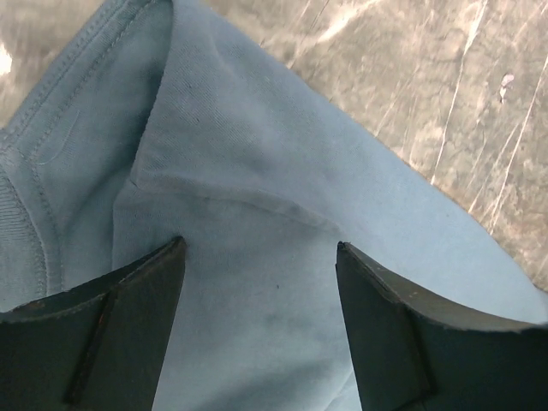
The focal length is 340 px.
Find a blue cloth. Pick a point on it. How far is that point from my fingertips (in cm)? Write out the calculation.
Where the fingertips would meet: pixel (259, 247), depth ≈ 14.9 cm
Blue cloth: pixel (163, 130), depth ≈ 13.1 cm
Forward = object depth − fingertip depth = 13.1 − 14.9 = -1.8 cm
Right of the fingertips ≈ -3.7 cm
Down from the fingertips ≈ -4.8 cm
Straight-line distance = √(forward² + right² + down²) = √((-1.8)² + (-3.7)² + (-4.8)²) = 6.3 cm
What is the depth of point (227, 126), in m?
0.14
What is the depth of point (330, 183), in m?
0.19
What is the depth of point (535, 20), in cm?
23.1
